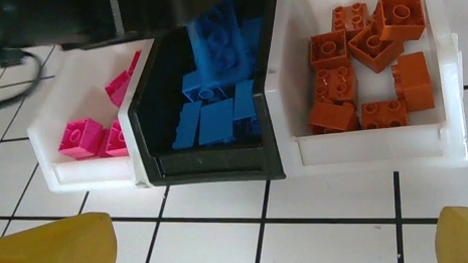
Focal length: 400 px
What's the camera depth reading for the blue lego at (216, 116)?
It's 13.2 in away.
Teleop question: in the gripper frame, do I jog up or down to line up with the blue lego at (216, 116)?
It's down.
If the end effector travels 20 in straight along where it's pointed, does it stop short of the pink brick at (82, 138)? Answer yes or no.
no
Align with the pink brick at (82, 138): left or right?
I'm going with left.
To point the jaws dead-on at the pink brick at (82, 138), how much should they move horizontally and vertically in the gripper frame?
You'd move 6.8 in left and 5.4 in down.
